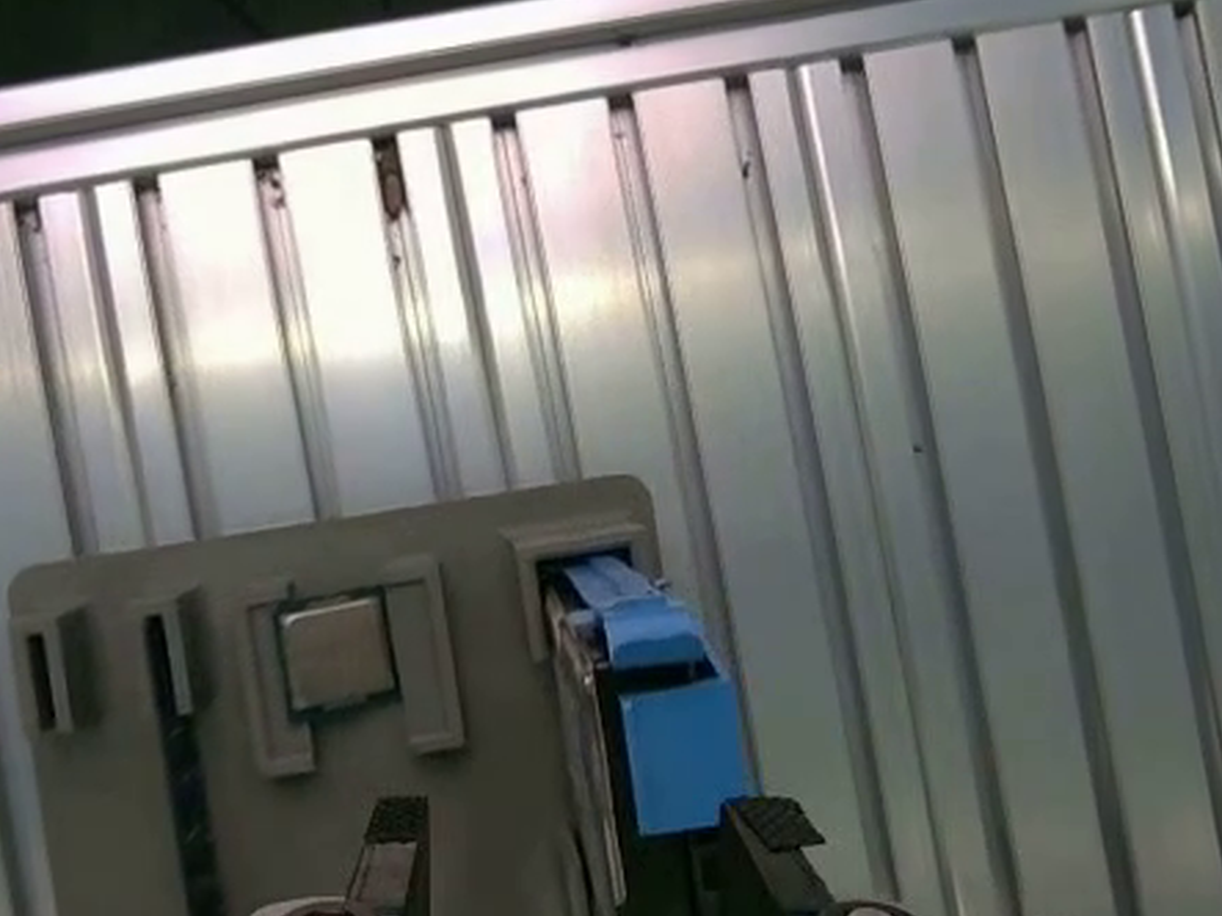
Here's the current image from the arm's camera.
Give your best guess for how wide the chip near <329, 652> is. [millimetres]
Around 32 millimetres.
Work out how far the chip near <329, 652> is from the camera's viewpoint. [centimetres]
Around 34.0 centimetres.
